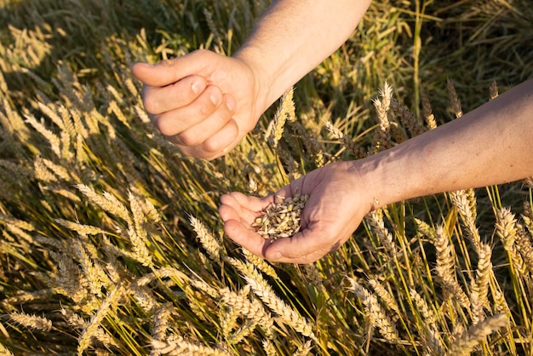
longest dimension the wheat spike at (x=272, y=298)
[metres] 0.120 metres.
